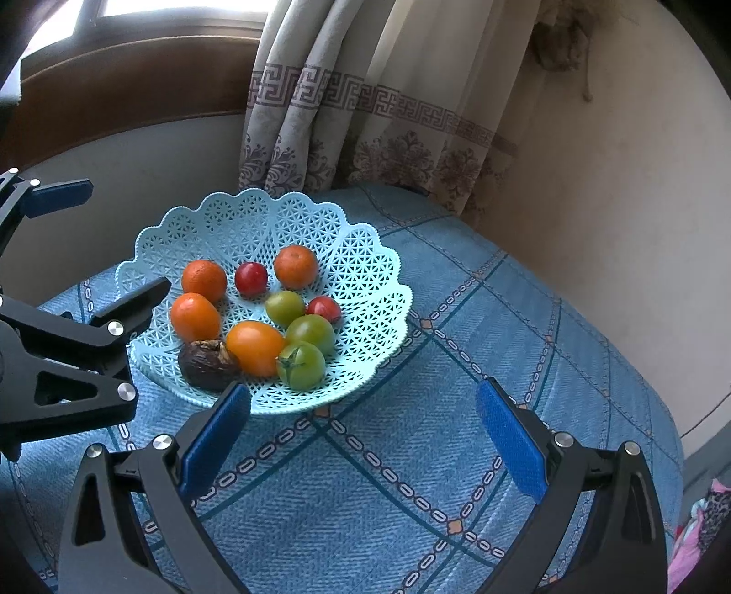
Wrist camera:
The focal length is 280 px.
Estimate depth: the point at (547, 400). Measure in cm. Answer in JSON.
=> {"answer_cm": 23.2}
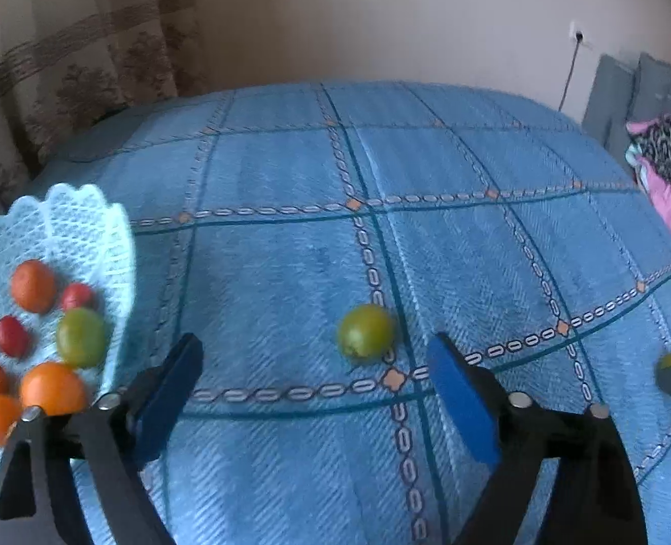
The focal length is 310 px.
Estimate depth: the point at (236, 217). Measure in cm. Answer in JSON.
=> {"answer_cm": 21.2}
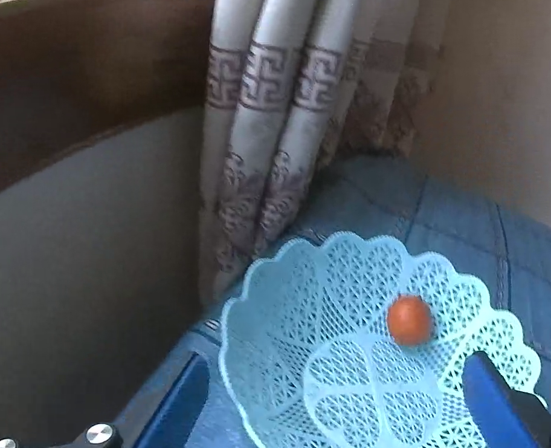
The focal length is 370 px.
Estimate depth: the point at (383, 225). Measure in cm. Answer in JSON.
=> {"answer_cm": 39.9}
